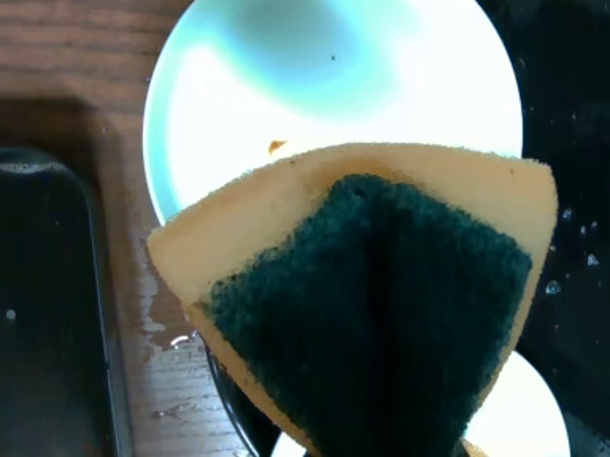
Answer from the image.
Now find how far the spot at pixel (56, 130) is from the spot at pixel (80, 140). Report lengths in inches. Tell me briefly.

I get 0.4 inches.

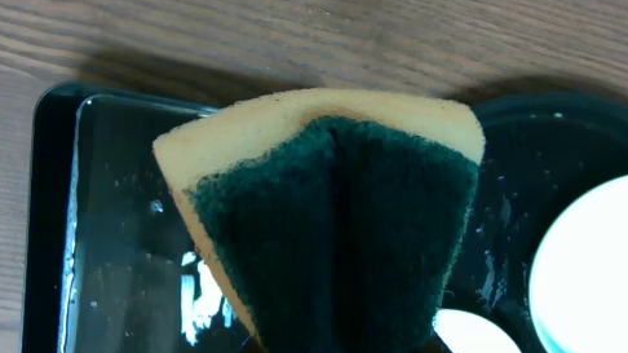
Now find how far the spot at pixel (101, 154) is from the spot at pixel (500, 273). Report lengths in inches. Tell me briefly.

I get 12.6 inches.

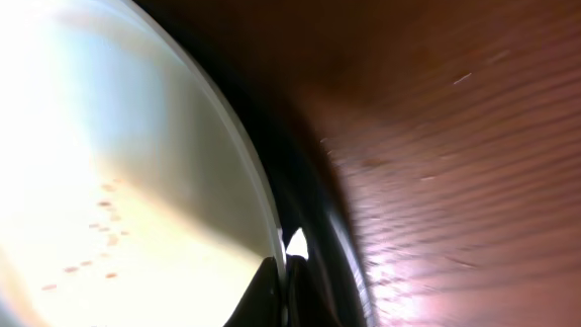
Now find how far the spot at pixel (392, 88) is from the spot at pixel (76, 307). Report lengths in inches. Tell me briefly.

I get 7.0 inches.

